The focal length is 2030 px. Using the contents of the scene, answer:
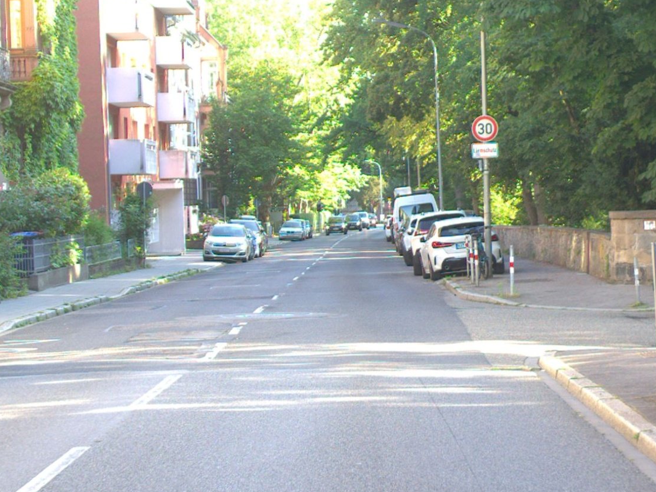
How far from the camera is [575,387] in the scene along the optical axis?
62.6ft

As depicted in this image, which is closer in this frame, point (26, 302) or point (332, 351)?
point (332, 351)

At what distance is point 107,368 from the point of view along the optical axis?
71.1ft

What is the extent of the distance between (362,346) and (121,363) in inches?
149

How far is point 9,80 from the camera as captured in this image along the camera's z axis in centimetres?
4932

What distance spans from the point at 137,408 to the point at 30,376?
16.6ft

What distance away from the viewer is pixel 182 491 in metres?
11.5

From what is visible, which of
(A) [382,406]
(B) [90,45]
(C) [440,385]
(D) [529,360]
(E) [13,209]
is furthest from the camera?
(B) [90,45]

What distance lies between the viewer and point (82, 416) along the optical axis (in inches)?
628

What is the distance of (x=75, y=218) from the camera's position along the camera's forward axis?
51269mm

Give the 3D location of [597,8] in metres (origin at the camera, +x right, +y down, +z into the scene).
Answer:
(5.43, -4.76, 40.78)

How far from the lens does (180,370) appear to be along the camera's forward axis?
69.6ft

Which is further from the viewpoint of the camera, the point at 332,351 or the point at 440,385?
the point at 332,351

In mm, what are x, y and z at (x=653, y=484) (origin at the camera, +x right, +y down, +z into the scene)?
(1925, 1400, 11945)

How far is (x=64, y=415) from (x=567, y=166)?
4949cm

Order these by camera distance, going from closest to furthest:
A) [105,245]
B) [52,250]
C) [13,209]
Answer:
[13,209]
[52,250]
[105,245]

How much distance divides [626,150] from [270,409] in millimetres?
29117

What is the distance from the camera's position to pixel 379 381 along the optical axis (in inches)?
765

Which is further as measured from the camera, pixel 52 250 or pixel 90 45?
pixel 90 45

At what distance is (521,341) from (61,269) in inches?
971

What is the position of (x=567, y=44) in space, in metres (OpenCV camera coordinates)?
(6.33, -5.31, 53.54)

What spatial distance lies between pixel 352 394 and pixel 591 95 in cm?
3503

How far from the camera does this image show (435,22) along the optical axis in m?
75.3
